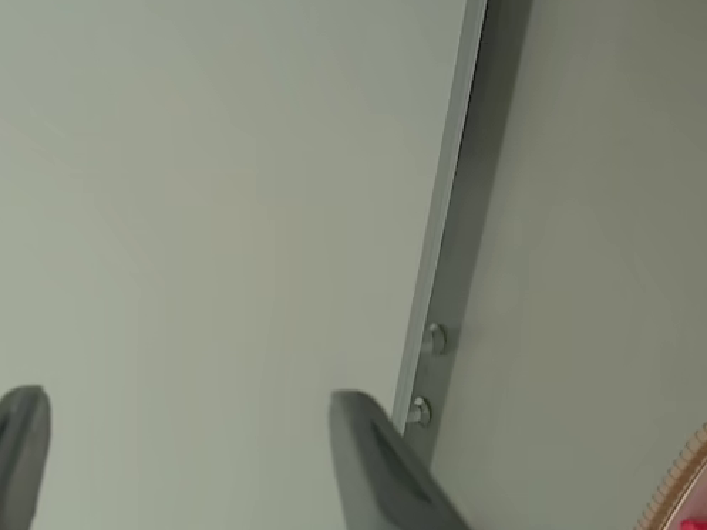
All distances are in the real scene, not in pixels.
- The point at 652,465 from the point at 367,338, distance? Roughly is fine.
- ~12 inches
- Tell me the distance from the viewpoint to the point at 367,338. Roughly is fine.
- It's about 32 inches away.
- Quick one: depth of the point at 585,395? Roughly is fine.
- Maybe 27 inches.
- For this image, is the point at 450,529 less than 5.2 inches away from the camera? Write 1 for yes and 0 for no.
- 1
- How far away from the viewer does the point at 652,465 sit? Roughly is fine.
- 25 inches or so.
